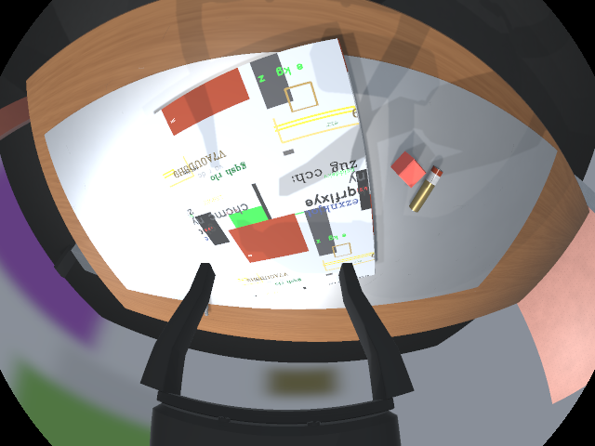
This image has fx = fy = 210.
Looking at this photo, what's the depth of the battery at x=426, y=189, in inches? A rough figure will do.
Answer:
6 inches
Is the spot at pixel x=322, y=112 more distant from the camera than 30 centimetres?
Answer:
no
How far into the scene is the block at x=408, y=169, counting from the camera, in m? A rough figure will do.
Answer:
0.13 metres
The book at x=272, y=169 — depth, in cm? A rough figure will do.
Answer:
14 centimetres
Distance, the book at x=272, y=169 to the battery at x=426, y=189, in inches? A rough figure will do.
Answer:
5 inches
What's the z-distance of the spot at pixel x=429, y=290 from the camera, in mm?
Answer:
273 millimetres
